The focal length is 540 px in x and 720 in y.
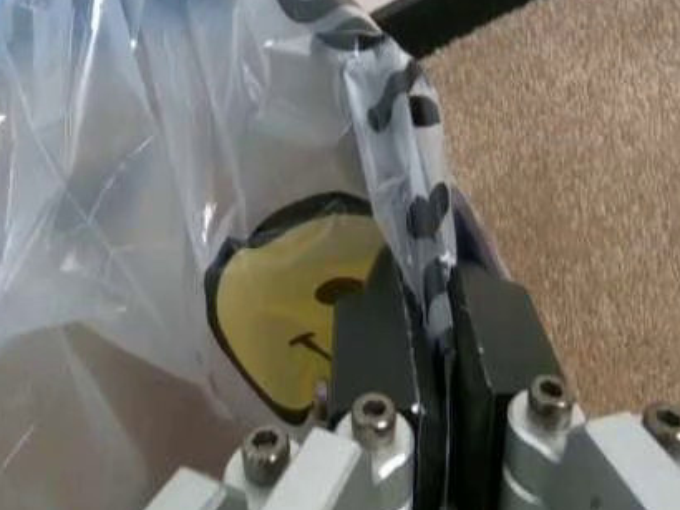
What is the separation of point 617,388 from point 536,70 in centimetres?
20.0

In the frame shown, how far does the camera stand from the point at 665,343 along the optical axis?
32.3 centimetres

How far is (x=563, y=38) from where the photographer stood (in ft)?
1.387

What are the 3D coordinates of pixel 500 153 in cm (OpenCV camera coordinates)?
(12.5, -6.0, 42.0)

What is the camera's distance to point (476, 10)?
45.4 cm

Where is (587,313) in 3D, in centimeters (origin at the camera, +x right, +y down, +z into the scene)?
(16.5, 2.9, 35.1)

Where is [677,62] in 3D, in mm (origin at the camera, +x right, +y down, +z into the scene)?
(239, -103, 373)

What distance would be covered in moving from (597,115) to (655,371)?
14.9 centimetres

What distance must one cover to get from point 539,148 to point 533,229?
0.167ft

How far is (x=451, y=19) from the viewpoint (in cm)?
45.9

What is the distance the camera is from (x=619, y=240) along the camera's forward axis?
357 mm

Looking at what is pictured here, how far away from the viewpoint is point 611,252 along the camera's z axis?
1.171ft

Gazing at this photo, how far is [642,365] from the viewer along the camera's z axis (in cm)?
32.5

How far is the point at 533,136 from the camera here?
0.411 m

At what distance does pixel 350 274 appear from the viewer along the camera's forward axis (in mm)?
132

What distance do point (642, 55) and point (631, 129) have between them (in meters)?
0.047
